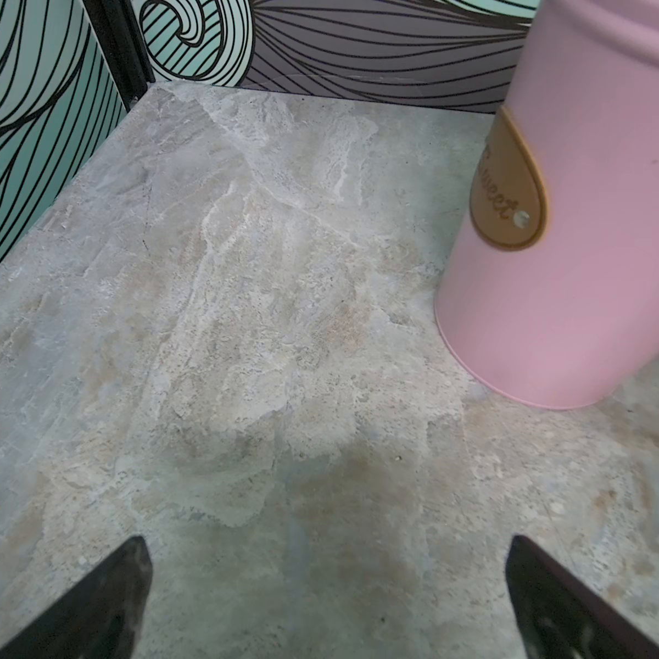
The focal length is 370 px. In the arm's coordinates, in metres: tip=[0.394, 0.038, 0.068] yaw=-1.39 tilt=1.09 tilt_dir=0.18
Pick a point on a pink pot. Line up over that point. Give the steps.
Pink pot: at (636, 228)
Where the gripper would land: (330, 571)
Gap right in the picture ≈ 0.088 m
Gap up in the picture ≈ 0.069 m
Picture right, in the arm's axes = (cos(yaw), sin(yaw)) = (cos(-1.39), sin(-1.39)) = (0.180, -0.984)
Picture up, in the arm's axes = (-sin(yaw), cos(yaw)) = (0.984, 0.180)
Move = gap right × picture right + gap up × picture up = 0.088 × (0.180, -0.984) + 0.069 × (0.984, 0.180) = (0.084, -0.074) m
Target = tip + move = (0.394, 0.038) + (0.084, -0.074) = (0.478, -0.036) m
Distance to move = √(0.084² + (-0.074)²) = 0.112 m
Lined up before the move (within 0.02 m)? 0.112 ≥ 0.02, so no
